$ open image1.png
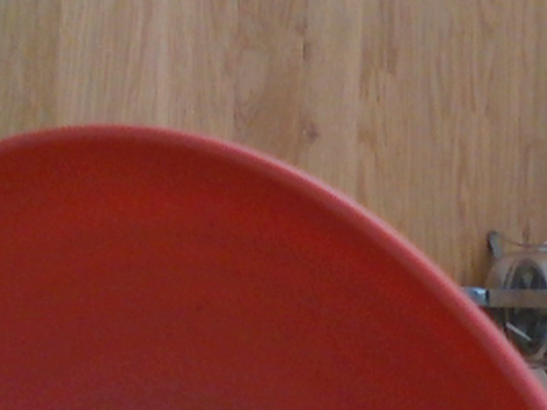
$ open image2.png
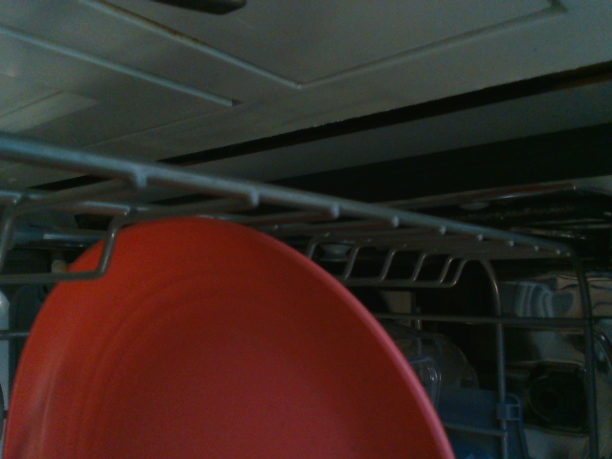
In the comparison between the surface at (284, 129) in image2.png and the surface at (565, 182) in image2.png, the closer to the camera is the surface at (565, 182) in image2.png.
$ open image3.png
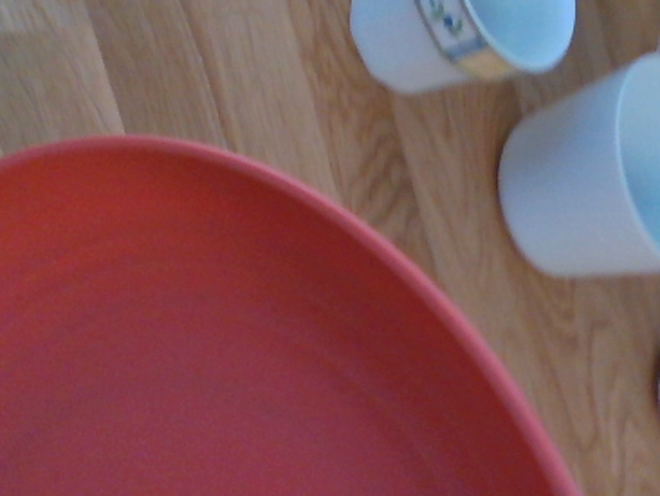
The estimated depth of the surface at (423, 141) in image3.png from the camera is 54.0 centimeters.
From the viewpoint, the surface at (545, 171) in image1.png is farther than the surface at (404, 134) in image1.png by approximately 15.8 centimeters.
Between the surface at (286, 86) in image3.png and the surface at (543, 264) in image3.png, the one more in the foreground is the surface at (286, 86) in image3.png.
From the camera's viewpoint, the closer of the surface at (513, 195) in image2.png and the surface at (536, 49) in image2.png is the surface at (536, 49) in image2.png.
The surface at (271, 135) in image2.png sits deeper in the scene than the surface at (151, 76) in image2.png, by 9.5 centimeters.
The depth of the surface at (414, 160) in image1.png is 67.1 centimeters.
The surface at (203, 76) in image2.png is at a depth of 28.1 centimeters.
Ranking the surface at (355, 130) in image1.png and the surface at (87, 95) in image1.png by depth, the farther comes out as the surface at (355, 130) in image1.png.
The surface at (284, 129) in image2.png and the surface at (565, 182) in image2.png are 16.5 centimeters apart.
